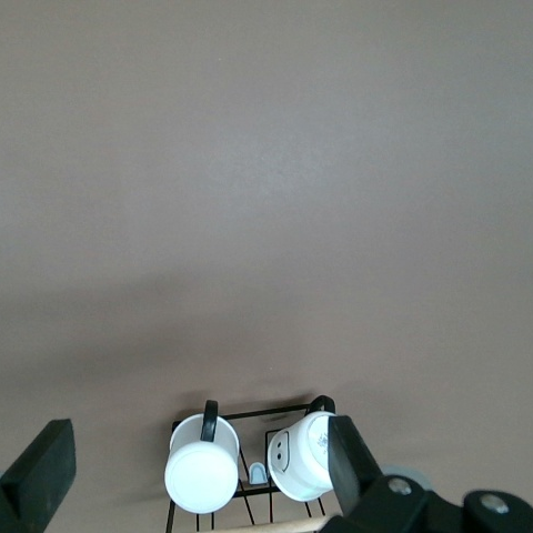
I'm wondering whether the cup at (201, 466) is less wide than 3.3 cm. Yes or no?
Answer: No
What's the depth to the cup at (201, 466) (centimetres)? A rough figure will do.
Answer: 50 cm
